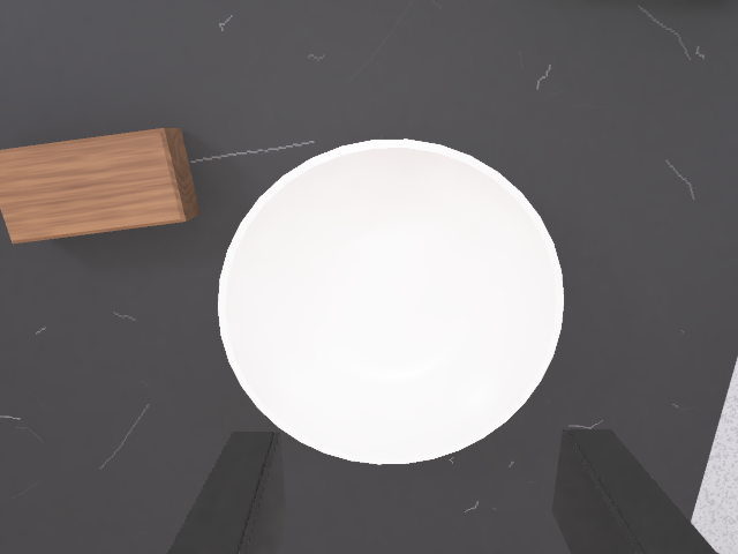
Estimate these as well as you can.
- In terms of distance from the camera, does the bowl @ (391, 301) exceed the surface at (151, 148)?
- Yes.
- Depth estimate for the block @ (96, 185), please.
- About 0.194 m.
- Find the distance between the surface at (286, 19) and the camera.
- About 0.197 m.
